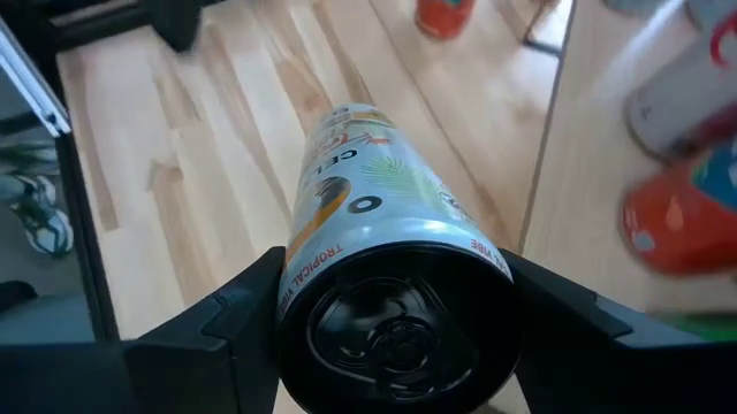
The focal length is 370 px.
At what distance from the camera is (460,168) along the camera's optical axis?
39.8 cm

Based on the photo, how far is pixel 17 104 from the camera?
409mm

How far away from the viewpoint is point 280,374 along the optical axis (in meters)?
0.079

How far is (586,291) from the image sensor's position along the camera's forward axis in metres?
0.077

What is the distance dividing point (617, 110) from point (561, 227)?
0.098 metres

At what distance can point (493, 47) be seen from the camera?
0.447m

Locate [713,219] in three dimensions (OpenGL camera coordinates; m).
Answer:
(0.159, -0.007, -0.169)

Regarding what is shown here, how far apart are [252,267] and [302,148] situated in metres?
0.324

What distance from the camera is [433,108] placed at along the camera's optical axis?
0.420 metres

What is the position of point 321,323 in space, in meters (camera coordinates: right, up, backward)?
(-0.009, -0.025, -0.077)

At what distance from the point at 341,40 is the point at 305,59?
1.95 inches

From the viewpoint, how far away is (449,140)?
0.408m

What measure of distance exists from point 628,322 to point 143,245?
1.324ft

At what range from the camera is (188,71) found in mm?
432

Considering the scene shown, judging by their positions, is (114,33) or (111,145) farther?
(114,33)

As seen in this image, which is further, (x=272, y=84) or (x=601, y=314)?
(x=272, y=84)

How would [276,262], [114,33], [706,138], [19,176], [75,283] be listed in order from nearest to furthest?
[276,262] < [706,138] < [75,283] < [19,176] < [114,33]
